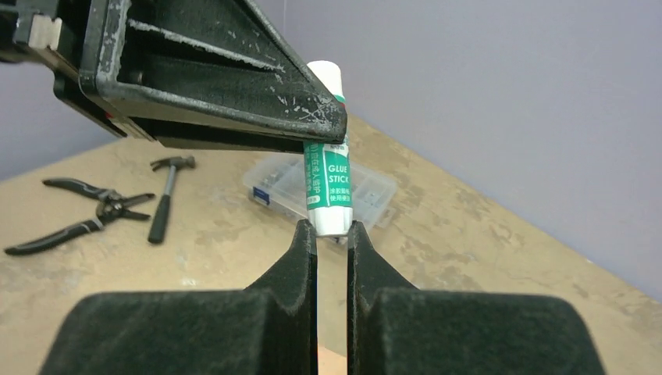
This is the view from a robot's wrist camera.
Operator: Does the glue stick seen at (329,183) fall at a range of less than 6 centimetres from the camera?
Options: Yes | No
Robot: No
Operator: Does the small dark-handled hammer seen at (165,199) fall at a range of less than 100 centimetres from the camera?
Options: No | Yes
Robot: Yes
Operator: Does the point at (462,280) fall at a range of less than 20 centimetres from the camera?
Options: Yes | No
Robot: No
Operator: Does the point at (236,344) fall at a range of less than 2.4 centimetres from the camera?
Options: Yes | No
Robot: No
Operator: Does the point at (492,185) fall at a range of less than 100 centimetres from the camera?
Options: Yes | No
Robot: Yes
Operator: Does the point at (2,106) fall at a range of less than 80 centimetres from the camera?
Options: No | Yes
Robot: Yes
